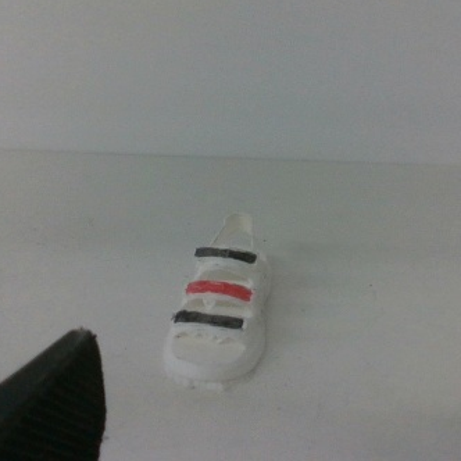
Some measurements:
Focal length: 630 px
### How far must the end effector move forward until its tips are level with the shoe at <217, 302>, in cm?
The shoe at <217, 302> is 23.1 cm ahead.

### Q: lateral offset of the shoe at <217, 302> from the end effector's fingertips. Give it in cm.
From here, 3.2 cm to the left.

